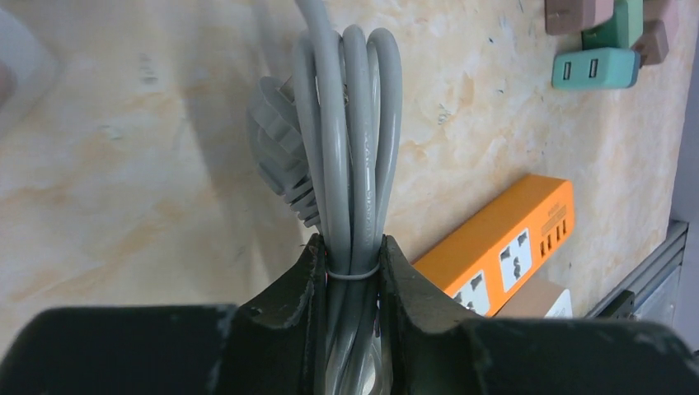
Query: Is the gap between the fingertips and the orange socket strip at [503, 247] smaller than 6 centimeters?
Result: no
